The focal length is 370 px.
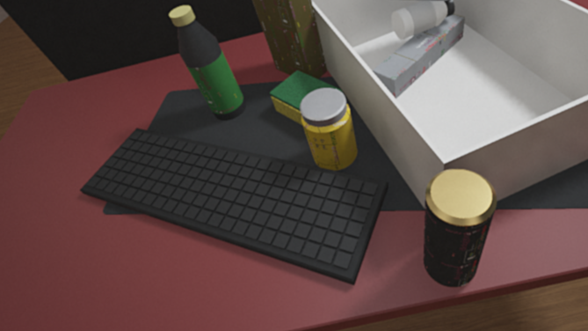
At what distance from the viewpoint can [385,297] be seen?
37.7cm

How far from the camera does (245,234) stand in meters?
0.45

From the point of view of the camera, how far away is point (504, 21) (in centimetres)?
52.0

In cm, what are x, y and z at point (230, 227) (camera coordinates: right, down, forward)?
(-7.6, 7.5, 45.8)

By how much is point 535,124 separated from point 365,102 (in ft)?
0.70

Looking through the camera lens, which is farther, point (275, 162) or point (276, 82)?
point (276, 82)

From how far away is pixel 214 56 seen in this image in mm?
530

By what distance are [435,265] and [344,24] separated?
0.43 m

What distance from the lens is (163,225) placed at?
0.51 m

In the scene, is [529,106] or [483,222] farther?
[529,106]

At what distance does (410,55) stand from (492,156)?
0.850ft

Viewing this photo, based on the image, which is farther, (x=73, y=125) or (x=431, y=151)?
(x=73, y=125)

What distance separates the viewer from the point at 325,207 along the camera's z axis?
1.445 feet

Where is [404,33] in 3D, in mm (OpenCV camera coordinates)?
(171, -204, 544)

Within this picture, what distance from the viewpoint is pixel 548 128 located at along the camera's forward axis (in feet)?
1.08

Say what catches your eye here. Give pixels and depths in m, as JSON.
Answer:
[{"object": "keyboard", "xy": [246, 200], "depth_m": 0.478}, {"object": "jar", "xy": [329, 128], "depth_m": 0.427}, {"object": "box", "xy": [418, 55], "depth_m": 0.535}]

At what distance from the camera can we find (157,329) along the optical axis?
1.386ft

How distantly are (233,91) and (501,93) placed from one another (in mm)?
400
